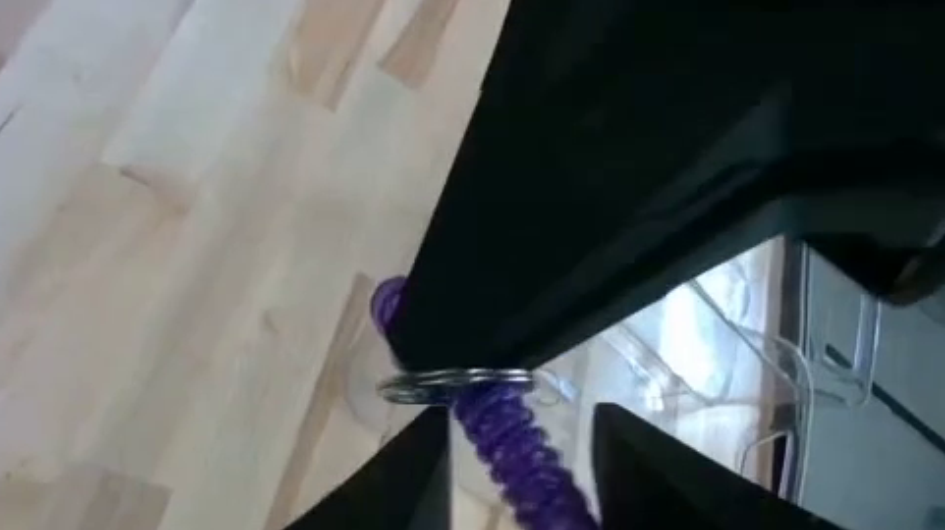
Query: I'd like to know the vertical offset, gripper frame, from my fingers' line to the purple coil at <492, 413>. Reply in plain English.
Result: A correction of 1.4 centimetres up.
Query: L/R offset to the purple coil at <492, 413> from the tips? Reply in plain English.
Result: 0.8 centimetres left, roughly.
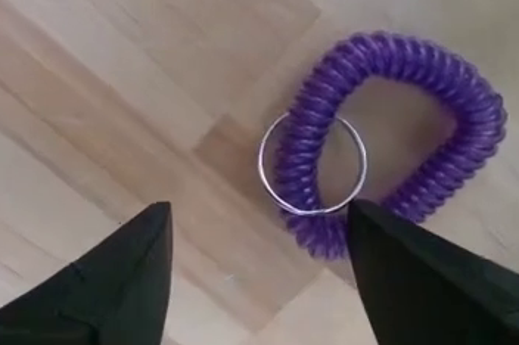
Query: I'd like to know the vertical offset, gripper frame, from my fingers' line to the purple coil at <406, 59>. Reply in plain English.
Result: A correction of 3.7 centimetres up.
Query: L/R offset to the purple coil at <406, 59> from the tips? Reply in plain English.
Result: 2.8 centimetres right, roughly.
